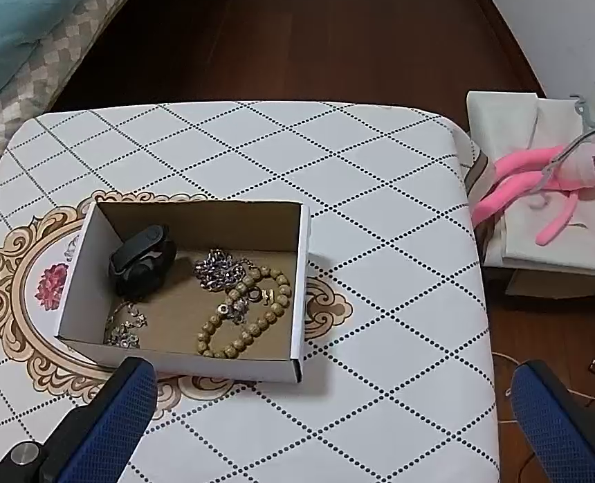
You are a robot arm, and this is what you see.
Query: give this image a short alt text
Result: a robot gripper in front of a table with an open box of trinkets on it.
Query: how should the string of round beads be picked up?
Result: grip it gently by a few beads and lift slowly so the string doesn't snag or snap.
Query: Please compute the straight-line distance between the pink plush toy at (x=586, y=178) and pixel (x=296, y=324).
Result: 66 cm.
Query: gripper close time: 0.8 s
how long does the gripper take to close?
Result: 0.8 s
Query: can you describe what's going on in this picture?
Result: an open box holding some jewelry and a black item sits on a table with a patterned white cloth. two dark blue gripper fingers reach in from the bottom of the view. off to the right, something pink with long limbs lies on a pale surface, and the floor is dark reddish brown.
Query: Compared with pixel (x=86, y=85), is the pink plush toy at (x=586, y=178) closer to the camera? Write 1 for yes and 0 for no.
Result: 1
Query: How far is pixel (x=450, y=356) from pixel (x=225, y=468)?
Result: 19 cm.
